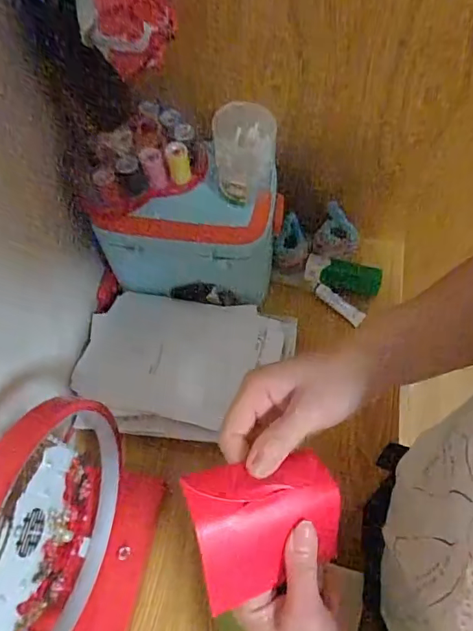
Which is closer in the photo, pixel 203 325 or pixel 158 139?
pixel 158 139

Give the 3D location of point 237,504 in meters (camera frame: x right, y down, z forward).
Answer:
(0.000, 0.104, 0.249)

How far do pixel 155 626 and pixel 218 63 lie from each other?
2.007 feet

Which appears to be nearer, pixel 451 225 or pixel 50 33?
pixel 50 33

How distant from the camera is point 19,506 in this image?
0.360m

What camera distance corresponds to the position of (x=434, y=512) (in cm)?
33.3

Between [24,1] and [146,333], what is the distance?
333mm

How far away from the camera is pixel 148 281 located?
648mm

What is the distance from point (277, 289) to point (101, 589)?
17.15 inches

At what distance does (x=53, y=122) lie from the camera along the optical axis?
55.8 cm

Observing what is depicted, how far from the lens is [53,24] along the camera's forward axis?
489 millimetres

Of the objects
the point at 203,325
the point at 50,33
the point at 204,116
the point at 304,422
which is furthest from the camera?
the point at 203,325

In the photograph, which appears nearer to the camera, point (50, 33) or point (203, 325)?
point (50, 33)

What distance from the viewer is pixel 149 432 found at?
1.830 ft

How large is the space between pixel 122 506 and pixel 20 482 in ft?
0.602

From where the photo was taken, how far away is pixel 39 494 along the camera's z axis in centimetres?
38.8

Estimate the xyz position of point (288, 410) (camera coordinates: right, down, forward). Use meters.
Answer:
(0.032, 0.059, 0.288)

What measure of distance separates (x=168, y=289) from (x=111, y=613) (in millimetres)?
393

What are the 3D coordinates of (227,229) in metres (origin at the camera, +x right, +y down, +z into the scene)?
(-0.008, -0.091, 0.574)

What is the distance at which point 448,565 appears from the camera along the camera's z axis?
27.9 centimetres

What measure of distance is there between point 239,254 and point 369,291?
21.5cm

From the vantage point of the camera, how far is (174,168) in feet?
1.863

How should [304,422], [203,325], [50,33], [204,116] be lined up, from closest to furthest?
[304,422] < [50,33] < [204,116] < [203,325]
